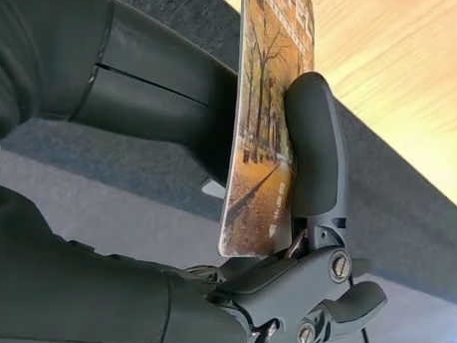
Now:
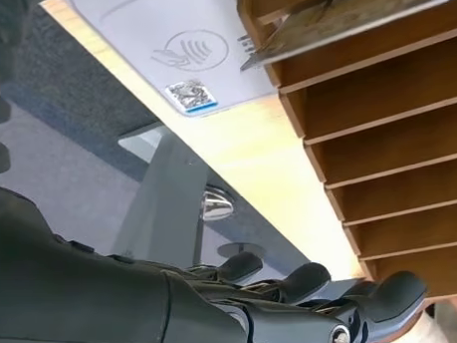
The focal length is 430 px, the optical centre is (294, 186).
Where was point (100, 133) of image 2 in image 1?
[183, 186]
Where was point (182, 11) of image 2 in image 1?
out of view
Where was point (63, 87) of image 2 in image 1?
[139, 152]
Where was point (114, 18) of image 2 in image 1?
out of view
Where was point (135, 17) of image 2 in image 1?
out of view
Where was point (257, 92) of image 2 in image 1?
out of view
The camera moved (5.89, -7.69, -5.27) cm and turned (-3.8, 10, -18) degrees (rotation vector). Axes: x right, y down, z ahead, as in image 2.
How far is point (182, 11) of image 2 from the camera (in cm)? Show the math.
Same point in image 1: out of view, so can't triangulate
Estimated depth ≈ 18.9 cm
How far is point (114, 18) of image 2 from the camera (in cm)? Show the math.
Same point in image 1: out of view, so can't triangulate
Estimated depth ≈ 19.3 cm
